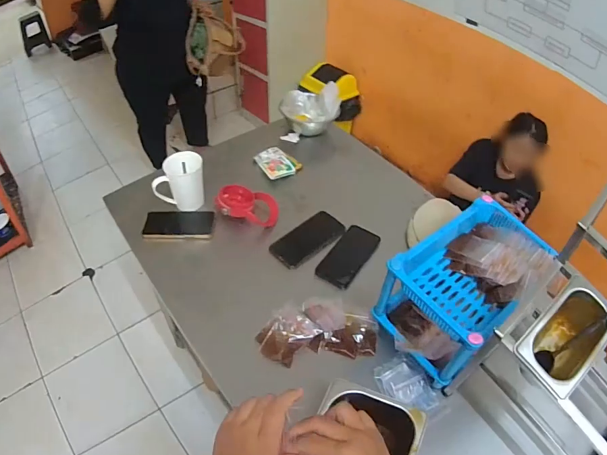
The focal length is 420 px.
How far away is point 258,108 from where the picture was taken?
251.2 centimetres

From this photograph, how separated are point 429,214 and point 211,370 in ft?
1.904

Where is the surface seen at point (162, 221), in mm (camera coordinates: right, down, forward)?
(-336, -18, 954)

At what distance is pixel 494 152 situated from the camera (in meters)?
1.630

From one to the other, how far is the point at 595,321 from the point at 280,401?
0.546 metres

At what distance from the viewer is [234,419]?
37.9cm

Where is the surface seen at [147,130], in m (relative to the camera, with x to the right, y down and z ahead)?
(-0.792, -0.511, 1.985)

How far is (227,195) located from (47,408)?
1164 mm

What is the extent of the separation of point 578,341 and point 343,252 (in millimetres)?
521

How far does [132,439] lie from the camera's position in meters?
1.241

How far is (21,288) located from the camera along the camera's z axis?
64.21 inches

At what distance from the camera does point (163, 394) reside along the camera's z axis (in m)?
1.383

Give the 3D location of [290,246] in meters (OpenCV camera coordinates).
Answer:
(-0.027, 0.042, 0.893)

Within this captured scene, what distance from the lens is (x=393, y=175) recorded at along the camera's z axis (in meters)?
1.102

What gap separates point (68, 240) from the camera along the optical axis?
184.9 centimetres

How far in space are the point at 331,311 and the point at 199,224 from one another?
400 mm

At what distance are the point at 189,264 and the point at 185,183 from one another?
0.185m

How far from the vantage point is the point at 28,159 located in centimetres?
233.2
